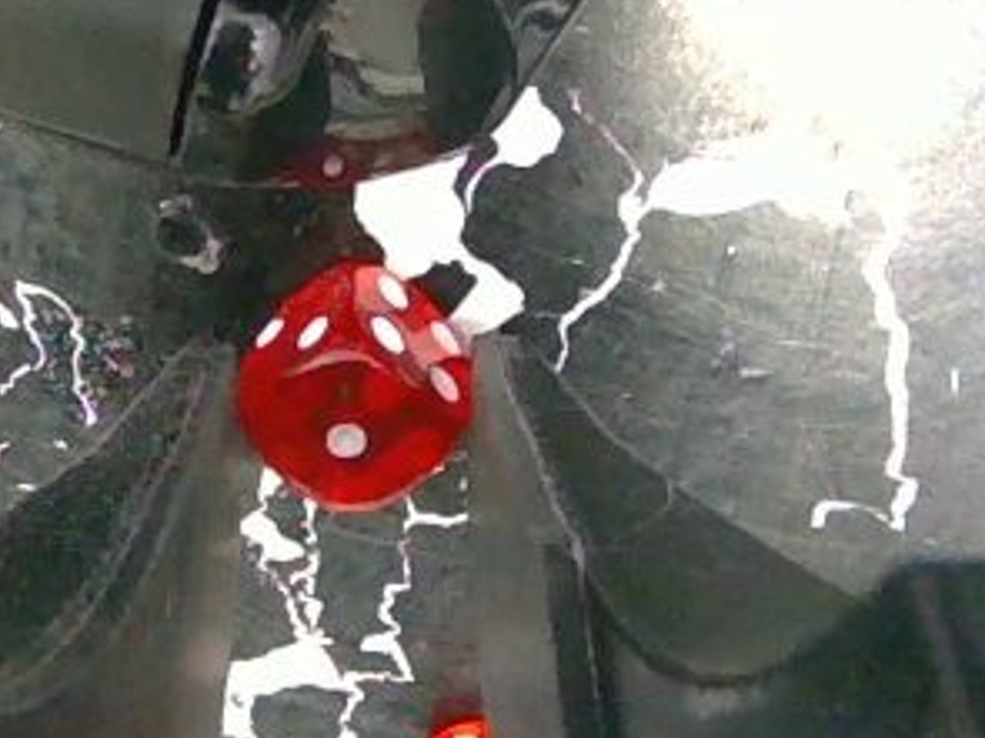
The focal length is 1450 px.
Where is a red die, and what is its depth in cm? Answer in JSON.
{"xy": [358, 365], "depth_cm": 13.6}
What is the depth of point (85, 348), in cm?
15.6
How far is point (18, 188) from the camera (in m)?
0.147
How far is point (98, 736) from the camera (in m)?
0.066
